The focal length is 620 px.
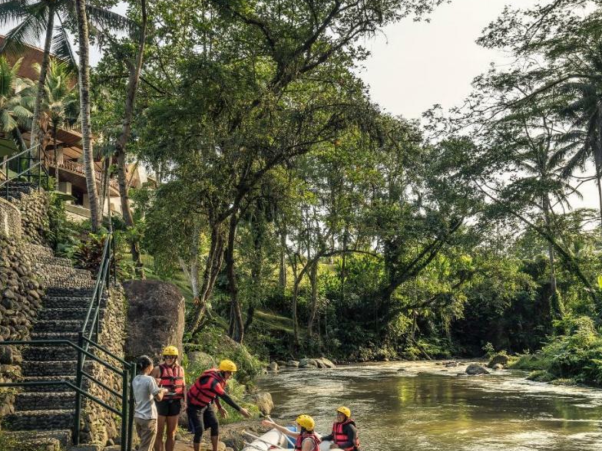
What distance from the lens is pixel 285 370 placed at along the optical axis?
28595 millimetres

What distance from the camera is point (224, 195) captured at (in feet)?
54.9

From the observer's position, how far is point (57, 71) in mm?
37422

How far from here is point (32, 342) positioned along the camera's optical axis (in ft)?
21.8

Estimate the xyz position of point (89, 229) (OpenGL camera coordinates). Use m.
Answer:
(-5.16, -0.11, -15.46)

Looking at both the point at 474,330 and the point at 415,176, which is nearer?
the point at 415,176

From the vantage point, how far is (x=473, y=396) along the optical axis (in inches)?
728

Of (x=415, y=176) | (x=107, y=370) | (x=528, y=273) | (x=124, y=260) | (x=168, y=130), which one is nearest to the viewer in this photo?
(x=107, y=370)

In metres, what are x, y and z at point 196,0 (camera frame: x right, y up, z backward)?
(-3.06, 6.66, -18.70)

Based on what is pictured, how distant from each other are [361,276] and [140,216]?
618 inches

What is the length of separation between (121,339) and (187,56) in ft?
37.3

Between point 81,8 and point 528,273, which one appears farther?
point 528,273

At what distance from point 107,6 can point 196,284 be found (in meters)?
11.1

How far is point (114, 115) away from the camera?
24.2 meters

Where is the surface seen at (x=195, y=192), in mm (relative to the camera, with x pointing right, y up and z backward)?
(-2673, 823, -15967)

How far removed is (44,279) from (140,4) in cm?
1203

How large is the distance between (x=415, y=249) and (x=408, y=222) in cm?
319

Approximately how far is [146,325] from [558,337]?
68.5 feet

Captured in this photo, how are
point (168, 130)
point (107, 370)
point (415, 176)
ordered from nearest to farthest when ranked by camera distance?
point (107, 370), point (168, 130), point (415, 176)

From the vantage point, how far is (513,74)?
23775mm

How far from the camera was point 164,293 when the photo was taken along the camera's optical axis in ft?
40.1

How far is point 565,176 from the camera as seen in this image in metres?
31.1

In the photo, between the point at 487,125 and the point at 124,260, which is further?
the point at 487,125
